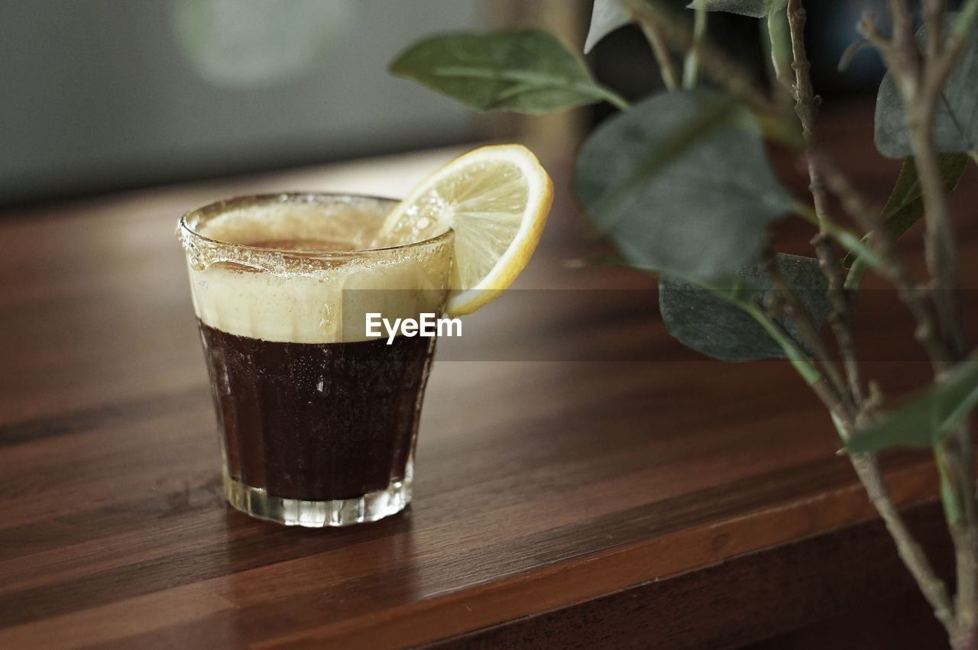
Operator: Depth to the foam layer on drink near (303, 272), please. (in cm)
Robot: 48.2
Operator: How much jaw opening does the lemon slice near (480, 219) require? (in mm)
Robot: 54
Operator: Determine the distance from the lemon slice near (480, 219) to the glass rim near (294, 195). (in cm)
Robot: 6.8
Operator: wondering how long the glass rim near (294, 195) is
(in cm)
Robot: 8.5
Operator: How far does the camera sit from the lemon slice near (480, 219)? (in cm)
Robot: 51.9
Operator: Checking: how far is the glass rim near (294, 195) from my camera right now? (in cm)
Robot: 55.1
